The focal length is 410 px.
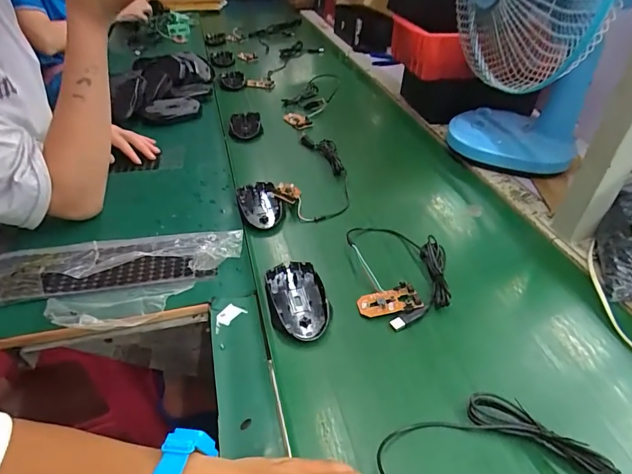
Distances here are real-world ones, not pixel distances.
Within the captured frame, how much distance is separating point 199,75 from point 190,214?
1.708 feet

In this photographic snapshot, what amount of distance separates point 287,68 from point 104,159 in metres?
0.850

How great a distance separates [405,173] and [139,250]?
527 mm

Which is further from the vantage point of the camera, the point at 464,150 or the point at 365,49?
the point at 365,49

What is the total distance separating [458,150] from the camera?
0.746 metres

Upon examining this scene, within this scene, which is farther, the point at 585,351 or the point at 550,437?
the point at 585,351

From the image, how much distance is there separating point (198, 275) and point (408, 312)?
246 mm

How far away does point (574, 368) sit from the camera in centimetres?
41.0

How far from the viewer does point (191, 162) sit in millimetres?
694

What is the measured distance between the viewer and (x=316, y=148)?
76.9 centimetres

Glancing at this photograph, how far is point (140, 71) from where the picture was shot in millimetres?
977

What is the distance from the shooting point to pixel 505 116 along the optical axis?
757 mm

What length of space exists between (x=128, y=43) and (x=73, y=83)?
82.1 cm

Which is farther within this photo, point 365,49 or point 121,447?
point 365,49

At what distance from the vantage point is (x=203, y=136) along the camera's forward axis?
2.540 feet

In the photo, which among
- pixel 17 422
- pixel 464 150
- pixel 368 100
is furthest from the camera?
pixel 368 100

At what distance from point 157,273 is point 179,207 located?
14.5 centimetres

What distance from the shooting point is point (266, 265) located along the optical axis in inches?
20.19

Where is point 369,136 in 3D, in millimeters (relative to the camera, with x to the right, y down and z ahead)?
(133, -251, 1021)

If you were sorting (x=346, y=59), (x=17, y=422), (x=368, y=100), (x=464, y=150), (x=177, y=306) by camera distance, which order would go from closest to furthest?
(x=17, y=422) < (x=177, y=306) < (x=464, y=150) < (x=368, y=100) < (x=346, y=59)

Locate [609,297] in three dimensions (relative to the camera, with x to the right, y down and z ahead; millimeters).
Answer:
(339, 70, 475)

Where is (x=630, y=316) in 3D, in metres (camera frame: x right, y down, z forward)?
(0.349, 0.088, 0.457)

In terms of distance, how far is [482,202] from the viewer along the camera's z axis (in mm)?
657
